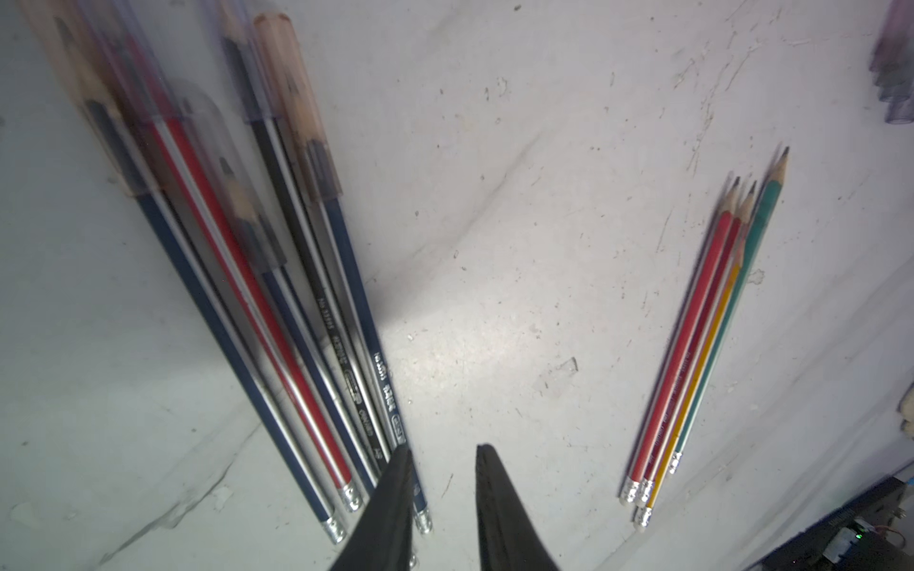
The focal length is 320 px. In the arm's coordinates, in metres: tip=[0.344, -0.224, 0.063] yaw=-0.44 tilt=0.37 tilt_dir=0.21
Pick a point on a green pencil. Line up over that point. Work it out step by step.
Green pencil: pixel (769, 197)
Spot straight below the gripper: (419, 382)
Error right in the picture ≈ 0.184 m
Error up in the picture ≈ 0.071 m
Picture right, in the arm's axes = (cos(yaw), sin(yaw)) = (cos(-0.44), sin(-0.44)) = (0.905, -0.426)
Picture up, in the arm's axes = (-sin(yaw), cos(yaw)) = (0.426, 0.905)
Move = error right · picture right + error up · picture up = 0.184 · (0.905, -0.426) + 0.071 · (0.426, 0.905) = (0.197, -0.014) m
New position = tip + move = (0.344, -0.224) + (0.197, -0.014) = (0.541, -0.238) m
Length of the move = √(0.197² + (-0.014)²) = 0.197 m
Lined up already (within 0.02 m)? 0.197 ≥ 0.02, so no
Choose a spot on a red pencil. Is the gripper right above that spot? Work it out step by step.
Red pencil: pixel (677, 361)
Spot straight below the gripper: (419, 382)
Error right in the picture ≈ 0.145 m
Error up in the picture ≈ -0.012 m (measured parallel to the ground, though from here the point appears above the landing spot)
Picture right, in the arm's axes = (cos(yaw), sin(yaw)) = (cos(-0.44), sin(-0.44)) = (0.905, -0.426)
Picture up, in the arm's axes = (-sin(yaw), cos(yaw)) = (0.426, 0.905)
Move = error right · picture right + error up · picture up = 0.145 · (0.905, -0.426) + (-0.012) · (0.426, 0.905) = (0.126, -0.073) m
New position = tip + move = (0.344, -0.224) + (0.126, -0.073) = (0.470, -0.297) m
Length of the move = √(0.126² + (-0.073)²) = 0.146 m
Lined up (within 0.02 m)? 0.146 ≥ 0.02, so no
